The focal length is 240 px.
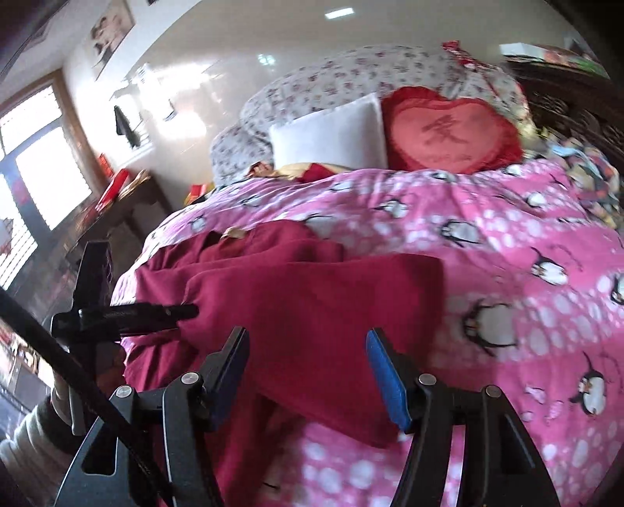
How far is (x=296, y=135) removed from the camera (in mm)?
703

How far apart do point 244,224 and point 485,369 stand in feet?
1.40

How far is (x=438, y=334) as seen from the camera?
169mm

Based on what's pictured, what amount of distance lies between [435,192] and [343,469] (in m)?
0.35

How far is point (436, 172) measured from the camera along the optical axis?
13.30 inches

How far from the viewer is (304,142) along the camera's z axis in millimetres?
682

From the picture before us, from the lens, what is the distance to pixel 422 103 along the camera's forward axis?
1.795 feet

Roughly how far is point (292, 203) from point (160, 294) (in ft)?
0.93

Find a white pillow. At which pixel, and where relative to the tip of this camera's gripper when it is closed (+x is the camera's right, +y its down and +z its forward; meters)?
(332, 132), offset (0.071, -0.443, 0.506)

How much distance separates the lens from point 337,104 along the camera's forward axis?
67.6cm

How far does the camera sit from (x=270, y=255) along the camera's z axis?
0.814 feet

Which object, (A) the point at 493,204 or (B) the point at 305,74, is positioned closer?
(A) the point at 493,204

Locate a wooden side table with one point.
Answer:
(117,206)

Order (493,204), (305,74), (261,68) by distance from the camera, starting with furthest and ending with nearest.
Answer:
1. (261,68)
2. (305,74)
3. (493,204)

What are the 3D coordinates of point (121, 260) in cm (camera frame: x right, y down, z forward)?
(-202.7, -8.3, 202.3)

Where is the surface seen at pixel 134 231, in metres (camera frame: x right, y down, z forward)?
(-1.931, -0.411, 2.139)

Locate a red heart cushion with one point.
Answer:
(449,136)

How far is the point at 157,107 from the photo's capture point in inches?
44.90

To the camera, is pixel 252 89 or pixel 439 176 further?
pixel 252 89

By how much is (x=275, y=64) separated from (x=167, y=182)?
1.27m
